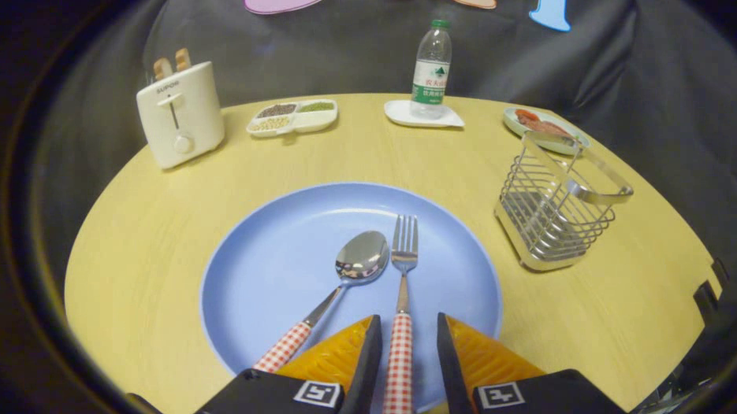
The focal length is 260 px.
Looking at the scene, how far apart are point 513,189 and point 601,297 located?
15.2 centimetres

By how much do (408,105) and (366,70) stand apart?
222 millimetres

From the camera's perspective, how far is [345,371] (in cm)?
8.4

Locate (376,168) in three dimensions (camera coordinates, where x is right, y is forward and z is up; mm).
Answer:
(9, 316, 55)

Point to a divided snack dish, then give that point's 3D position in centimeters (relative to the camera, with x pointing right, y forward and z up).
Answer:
(293, 116), at (-13.9, 42.2, 18.1)

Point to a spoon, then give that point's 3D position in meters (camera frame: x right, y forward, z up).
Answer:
(352, 271), at (-0.013, 0.184, -0.053)

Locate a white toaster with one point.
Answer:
(180, 116)

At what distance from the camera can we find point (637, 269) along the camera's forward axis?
0.159 m

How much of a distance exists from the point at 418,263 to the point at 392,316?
0.053 metres

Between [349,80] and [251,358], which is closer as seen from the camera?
[251,358]

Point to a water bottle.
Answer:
(432, 69)

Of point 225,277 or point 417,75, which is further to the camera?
point 417,75

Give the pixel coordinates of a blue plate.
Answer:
[281, 271]

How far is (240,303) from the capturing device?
161 millimetres

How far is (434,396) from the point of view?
0.099 meters

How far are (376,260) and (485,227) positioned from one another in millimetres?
118

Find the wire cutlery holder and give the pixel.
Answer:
(557, 216)

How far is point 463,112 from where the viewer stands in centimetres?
50.4

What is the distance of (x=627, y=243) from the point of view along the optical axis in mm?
192

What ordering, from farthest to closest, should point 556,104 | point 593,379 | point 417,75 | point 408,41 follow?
point 556,104 > point 408,41 > point 417,75 > point 593,379

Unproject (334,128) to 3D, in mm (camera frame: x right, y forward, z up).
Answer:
(-62, 419, 151)

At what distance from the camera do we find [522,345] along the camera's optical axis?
131 mm

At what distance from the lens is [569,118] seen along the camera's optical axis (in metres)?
0.678
